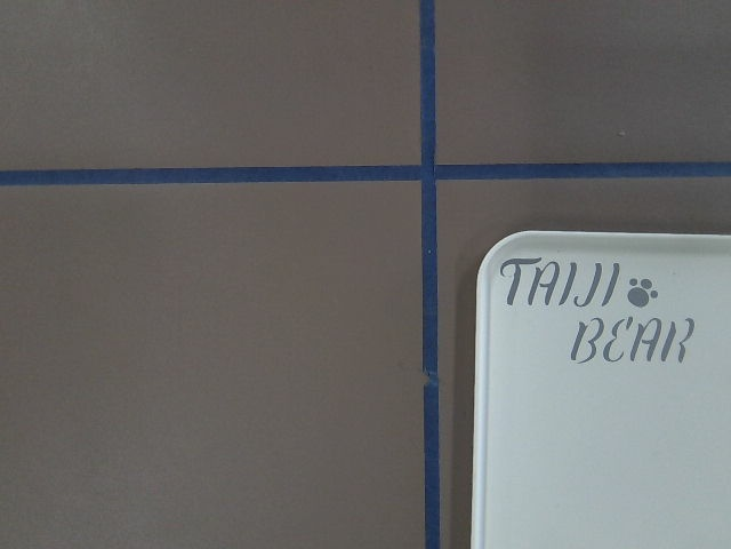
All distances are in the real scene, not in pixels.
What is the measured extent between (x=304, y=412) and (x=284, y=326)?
0.193 feet

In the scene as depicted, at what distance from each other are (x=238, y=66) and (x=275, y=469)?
10.56 inches

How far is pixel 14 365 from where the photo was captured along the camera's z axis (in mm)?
356

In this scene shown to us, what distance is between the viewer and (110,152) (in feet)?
1.155

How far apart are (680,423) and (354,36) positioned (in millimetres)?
335

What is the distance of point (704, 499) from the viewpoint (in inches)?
13.90

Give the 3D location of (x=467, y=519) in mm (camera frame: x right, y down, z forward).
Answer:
(68, 162, 356)

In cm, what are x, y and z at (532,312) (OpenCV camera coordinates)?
(11.0, 2.3, 35.1)

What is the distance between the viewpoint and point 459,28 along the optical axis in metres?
0.348

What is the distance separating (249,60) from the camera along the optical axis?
34.9 centimetres

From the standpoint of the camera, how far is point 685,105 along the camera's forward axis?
0.349 metres

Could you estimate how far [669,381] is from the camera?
13.86 inches

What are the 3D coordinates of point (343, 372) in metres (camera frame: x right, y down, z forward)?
(-0.015, 0.063, 0.355)

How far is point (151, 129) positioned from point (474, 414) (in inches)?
11.20

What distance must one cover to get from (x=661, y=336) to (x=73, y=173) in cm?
40.5

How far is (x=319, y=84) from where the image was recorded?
0.350 metres

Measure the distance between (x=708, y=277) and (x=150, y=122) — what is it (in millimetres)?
383

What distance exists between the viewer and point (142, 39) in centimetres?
35.0
